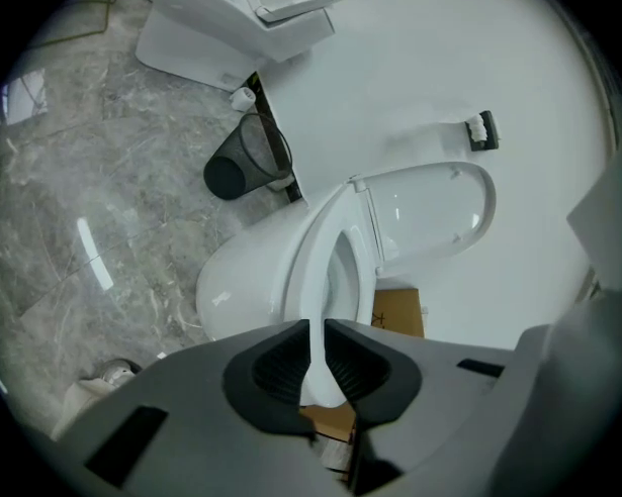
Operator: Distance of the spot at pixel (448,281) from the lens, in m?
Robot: roughly 0.726 metres
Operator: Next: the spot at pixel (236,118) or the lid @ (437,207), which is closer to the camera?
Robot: the lid @ (437,207)
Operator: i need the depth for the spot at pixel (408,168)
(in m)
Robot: roughly 0.397 metres
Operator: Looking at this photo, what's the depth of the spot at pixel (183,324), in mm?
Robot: roughly 365 millimetres
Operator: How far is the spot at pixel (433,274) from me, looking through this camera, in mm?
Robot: roughly 756 millimetres
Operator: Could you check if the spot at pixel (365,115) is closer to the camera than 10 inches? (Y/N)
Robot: N
